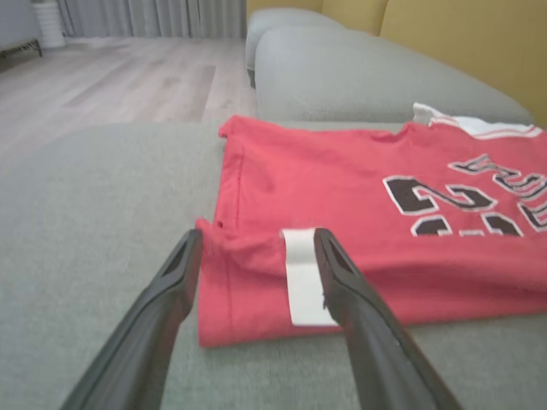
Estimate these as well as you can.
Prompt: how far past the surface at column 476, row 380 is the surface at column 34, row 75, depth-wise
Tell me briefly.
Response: Roughly 1621 mm.

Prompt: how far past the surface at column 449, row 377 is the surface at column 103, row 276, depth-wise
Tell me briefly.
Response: Roughly 32 mm.

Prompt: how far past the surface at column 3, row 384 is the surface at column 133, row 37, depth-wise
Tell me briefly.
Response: Roughly 2923 mm.

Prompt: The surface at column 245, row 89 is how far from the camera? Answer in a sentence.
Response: That's 1715 mm.

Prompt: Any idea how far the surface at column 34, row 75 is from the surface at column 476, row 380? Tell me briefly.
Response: 2539 mm

